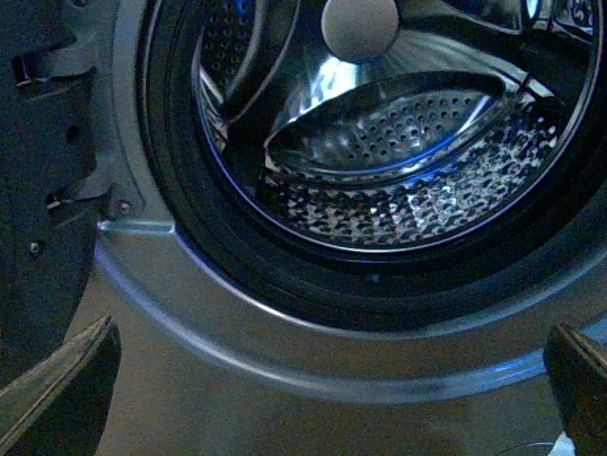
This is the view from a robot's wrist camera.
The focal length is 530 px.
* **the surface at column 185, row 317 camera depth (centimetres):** 44.0
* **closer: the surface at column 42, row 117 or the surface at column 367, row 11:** surface at column 42, row 117
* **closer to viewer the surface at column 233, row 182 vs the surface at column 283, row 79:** surface at column 233, row 182
